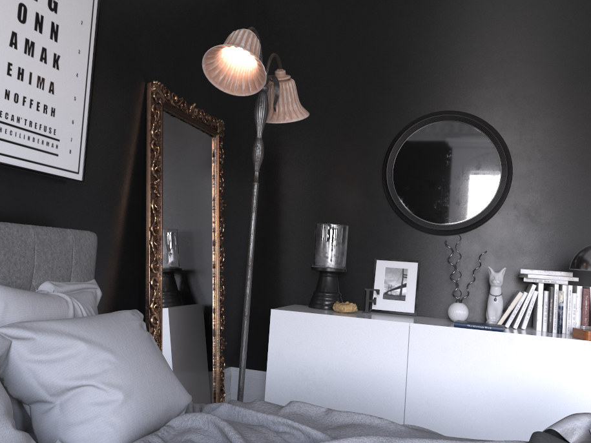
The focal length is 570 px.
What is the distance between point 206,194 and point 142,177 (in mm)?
694

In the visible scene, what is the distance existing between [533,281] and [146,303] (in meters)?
2.44

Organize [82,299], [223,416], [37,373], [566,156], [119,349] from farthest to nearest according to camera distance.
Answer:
[566,156], [82,299], [223,416], [119,349], [37,373]

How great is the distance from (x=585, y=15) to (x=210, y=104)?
271 centimetres

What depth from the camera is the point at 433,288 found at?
13.8 ft

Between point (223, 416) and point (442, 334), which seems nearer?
point (223, 416)

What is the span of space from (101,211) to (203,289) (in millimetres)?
1086

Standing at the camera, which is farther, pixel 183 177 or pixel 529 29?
pixel 529 29

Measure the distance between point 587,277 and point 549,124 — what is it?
1.09 metres

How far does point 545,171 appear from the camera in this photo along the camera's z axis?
160 inches

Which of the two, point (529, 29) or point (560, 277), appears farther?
point (529, 29)

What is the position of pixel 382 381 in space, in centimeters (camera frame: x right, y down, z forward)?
(55, 102, 363)

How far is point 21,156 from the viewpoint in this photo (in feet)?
7.52

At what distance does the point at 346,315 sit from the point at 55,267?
2038 mm

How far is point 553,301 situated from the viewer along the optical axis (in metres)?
3.66

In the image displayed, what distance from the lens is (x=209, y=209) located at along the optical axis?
3.93 m

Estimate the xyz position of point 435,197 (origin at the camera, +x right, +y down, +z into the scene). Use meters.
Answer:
(1.03, -0.18, 4.24)

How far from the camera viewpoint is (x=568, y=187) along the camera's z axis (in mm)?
4019

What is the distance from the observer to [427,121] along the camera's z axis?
4279 mm

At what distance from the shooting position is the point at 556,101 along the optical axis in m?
4.09

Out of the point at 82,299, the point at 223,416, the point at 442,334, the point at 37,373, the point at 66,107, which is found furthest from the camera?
the point at 442,334

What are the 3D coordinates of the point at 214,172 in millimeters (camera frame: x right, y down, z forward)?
(-567, -347, 4015)

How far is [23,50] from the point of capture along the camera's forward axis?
2.28m
